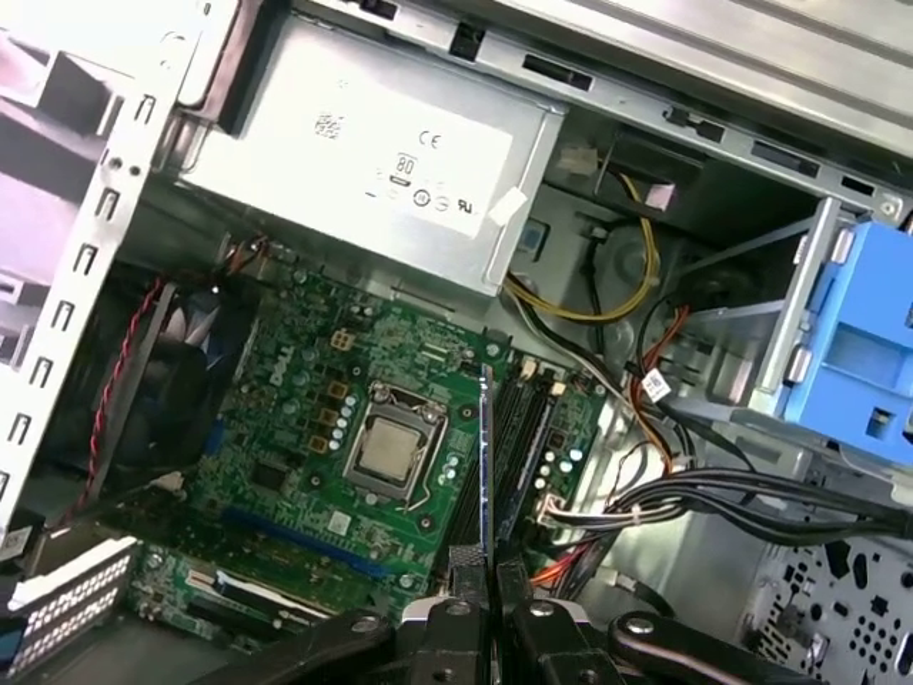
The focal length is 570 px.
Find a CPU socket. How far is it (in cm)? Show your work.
Pixel: (401, 431)
Opposite edges: (379, 494), (413, 394)
Size in the image = sqrt((413 - 379)^2 + (494 - 394)^2) = 106 px
True size: about 6.6 cm
Distance from the camera = focal length * true size / size in the image = 570 * 6.6 / 106 = 35.5 cm
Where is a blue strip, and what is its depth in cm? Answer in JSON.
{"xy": [233, 514], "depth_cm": 35.2}
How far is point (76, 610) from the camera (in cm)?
30.4
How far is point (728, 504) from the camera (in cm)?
27.3
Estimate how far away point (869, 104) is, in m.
0.198
